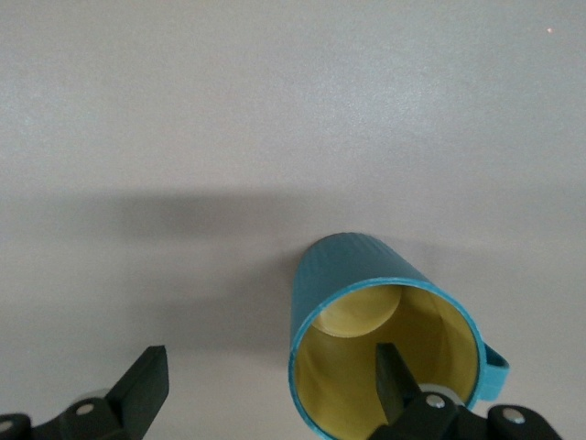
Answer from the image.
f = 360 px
Which one is more distant from the lens: pixel (167, 36) or the handle at pixel (494, 372)? pixel (167, 36)
At what distance from the camera does pixel (255, 135) appear, in cm? No need to be exact. Leave out the unit. 22
Less than 40 centimetres from the camera: is that where pixel (50, 148) is? Yes
When you look at this photo, can you tell me which of the two, pixel (402, 260) or pixel (226, 184), is positioned farther away from the camera that took it? pixel (226, 184)
distance camera pixel (146, 67)
[cm] No need to be exact. Leave out the unit. 21
Estimate the camera's range to pixel (397, 112). [cm] No need to be exact. Leave out the unit. 22
